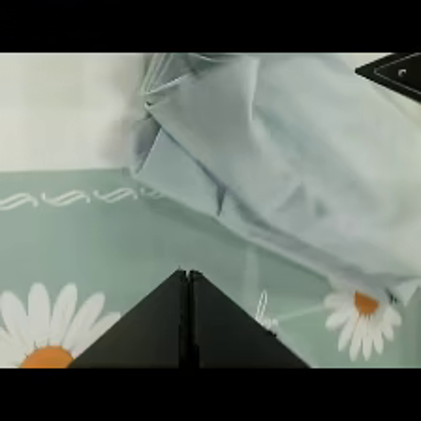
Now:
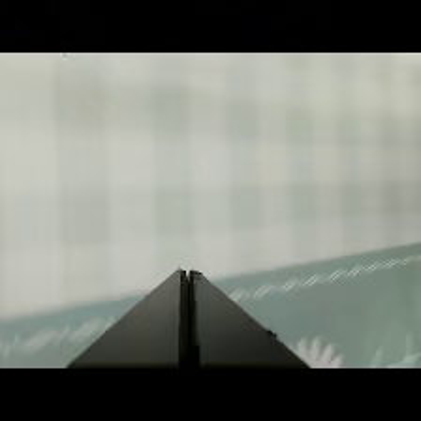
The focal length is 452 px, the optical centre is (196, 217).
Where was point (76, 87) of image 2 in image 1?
out of view
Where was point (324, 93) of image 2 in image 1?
out of view
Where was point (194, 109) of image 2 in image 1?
out of view
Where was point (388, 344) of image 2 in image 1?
out of view
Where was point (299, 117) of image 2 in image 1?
out of view
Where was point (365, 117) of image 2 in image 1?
out of view
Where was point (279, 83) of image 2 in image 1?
out of view
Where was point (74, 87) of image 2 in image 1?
out of view
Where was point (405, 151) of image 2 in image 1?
out of view
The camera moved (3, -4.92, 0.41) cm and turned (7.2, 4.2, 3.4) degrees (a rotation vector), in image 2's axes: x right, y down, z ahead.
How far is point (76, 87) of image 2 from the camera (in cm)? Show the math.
In image 1: out of view, so can't triangulate
Depth by eye ~ 33.8 cm
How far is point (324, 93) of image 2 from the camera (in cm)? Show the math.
In image 1: out of view, so can't triangulate
Depth by eye ~ 49.5 cm
